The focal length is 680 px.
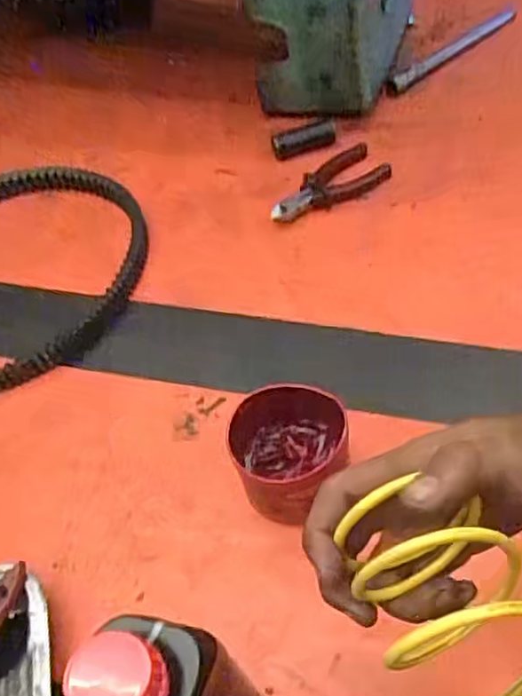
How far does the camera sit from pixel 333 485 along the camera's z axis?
27.0 cm

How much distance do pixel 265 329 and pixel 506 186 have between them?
40.0cm

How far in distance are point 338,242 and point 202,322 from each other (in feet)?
0.656

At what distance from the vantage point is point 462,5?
3.715 ft

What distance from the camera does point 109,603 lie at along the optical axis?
0.562 m

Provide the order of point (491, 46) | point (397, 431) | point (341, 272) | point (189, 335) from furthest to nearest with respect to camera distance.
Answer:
1. point (491, 46)
2. point (341, 272)
3. point (189, 335)
4. point (397, 431)

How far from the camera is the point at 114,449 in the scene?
0.674 meters

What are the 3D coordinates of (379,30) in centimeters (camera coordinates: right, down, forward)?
(16.7, -41.9, 100.3)

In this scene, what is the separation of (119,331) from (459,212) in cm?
43.5

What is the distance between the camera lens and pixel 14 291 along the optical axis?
845 millimetres

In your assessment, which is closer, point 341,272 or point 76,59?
point 341,272

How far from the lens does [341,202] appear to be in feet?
2.745

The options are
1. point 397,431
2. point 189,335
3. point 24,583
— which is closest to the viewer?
point 24,583

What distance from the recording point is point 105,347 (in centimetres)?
75.2

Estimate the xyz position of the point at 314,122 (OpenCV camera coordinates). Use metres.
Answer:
(0.074, -0.278, 0.932)

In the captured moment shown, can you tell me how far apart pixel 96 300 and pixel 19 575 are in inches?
13.78

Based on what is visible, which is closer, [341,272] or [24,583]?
[24,583]

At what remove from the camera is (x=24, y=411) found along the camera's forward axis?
72.7 centimetres

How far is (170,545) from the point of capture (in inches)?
23.24

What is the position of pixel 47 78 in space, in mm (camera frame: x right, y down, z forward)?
(-312, -390, 1163)

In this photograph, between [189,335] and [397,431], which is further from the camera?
[189,335]

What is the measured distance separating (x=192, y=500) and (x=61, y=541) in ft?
0.403

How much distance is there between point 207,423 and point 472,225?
451 millimetres
